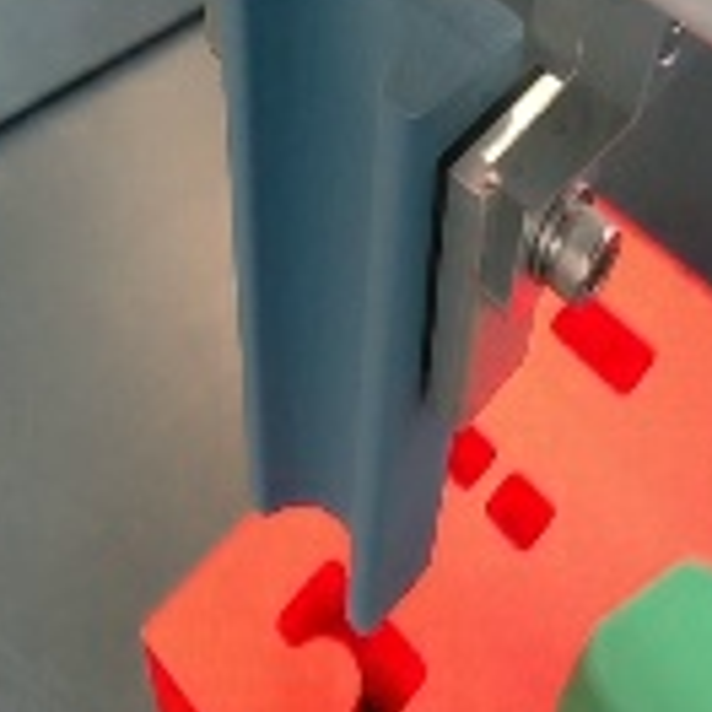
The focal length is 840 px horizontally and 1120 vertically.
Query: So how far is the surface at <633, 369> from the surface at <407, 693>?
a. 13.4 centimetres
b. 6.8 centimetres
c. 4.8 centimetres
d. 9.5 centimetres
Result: a
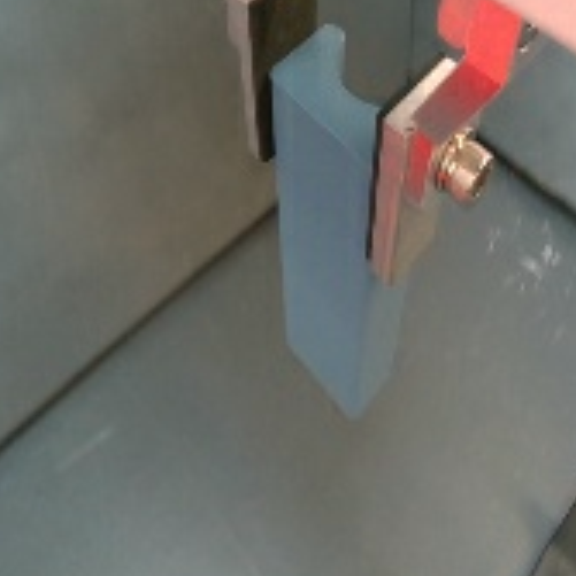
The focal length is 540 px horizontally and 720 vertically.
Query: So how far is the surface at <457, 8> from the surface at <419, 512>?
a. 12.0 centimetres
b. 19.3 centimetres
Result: b
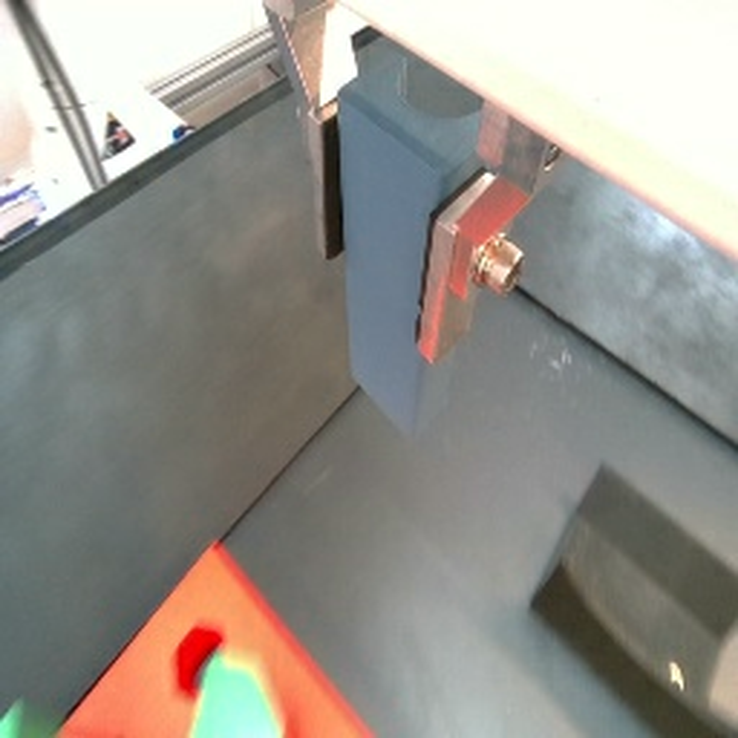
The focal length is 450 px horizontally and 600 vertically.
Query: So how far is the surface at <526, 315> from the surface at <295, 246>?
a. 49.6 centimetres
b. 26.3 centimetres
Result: b
